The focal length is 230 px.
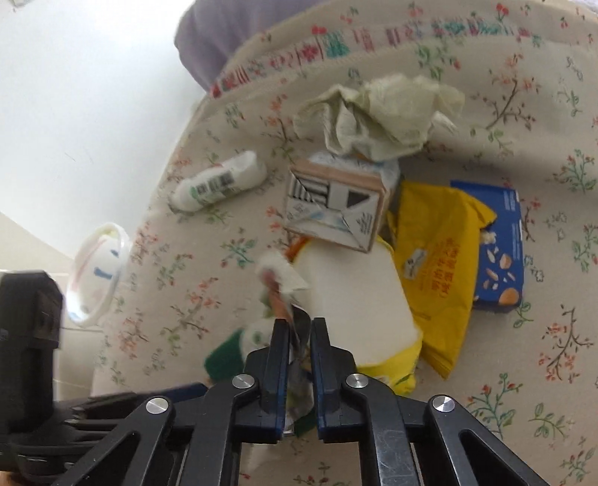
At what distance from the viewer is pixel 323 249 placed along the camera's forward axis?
0.134m

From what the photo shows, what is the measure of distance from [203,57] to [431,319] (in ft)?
1.020

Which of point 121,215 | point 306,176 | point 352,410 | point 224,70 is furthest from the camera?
point 121,215

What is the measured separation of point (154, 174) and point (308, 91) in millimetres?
789

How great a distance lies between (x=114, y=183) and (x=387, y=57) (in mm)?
791

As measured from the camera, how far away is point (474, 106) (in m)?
0.119

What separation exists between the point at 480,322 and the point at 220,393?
6.34 inches

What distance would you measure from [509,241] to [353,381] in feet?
0.467

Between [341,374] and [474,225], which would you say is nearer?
[341,374]

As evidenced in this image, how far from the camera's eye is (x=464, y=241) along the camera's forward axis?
0.417 feet

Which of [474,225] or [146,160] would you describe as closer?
[474,225]

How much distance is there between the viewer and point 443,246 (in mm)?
138

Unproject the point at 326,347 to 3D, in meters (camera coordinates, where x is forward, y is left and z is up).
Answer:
(0.088, -0.011, -0.040)

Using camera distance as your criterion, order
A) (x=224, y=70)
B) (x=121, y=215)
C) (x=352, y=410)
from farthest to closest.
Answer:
(x=121, y=215) → (x=224, y=70) → (x=352, y=410)

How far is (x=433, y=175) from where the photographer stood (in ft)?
0.574

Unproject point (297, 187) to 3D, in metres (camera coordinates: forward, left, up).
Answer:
(0.114, 0.001, 0.026)

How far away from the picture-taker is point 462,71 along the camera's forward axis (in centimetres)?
10.8

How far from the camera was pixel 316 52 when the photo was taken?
14.3cm

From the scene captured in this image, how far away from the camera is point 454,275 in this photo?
127 millimetres

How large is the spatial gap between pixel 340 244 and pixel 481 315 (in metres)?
0.115

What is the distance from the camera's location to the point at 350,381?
2.74 inches

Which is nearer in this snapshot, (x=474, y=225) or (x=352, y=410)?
(x=352, y=410)

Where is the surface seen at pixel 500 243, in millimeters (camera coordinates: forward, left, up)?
(122, -135, 1)
